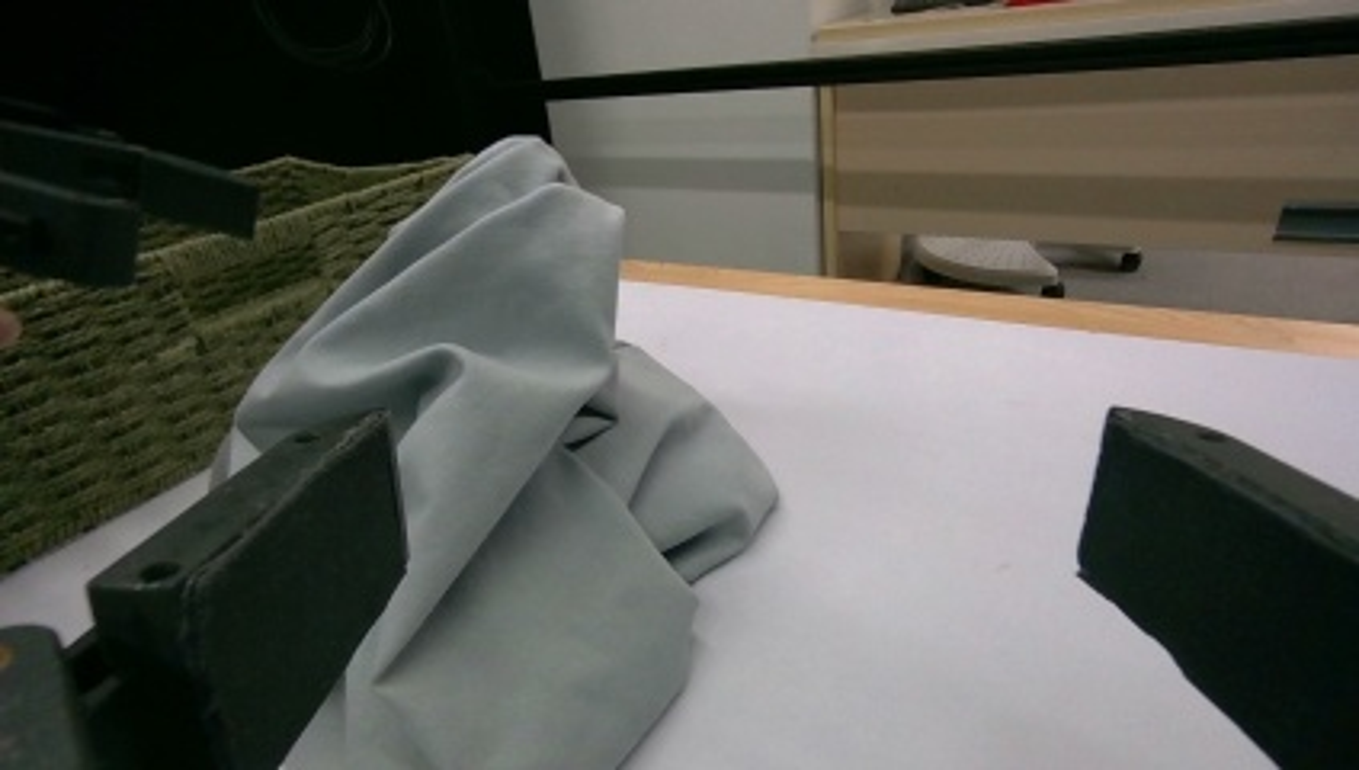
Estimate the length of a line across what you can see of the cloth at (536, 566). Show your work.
True span ≈ 17.2 cm
Endpoints: (296, 337), (671, 696)
Span in pixels = √((671 - 296)² + (696 - 337)²) = 519 px
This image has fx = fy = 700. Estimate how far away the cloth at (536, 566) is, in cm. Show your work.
Depth = focal length × true span / span in pixels = 700 × 17.2 / 519 = 23.2 cm
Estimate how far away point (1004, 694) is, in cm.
21.5
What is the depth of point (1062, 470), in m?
0.306
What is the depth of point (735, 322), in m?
0.487
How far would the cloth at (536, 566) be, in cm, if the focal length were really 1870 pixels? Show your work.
Depth = focal length × true span / span in pixels = 1870 × 17.2 / 519 = 62.0 cm
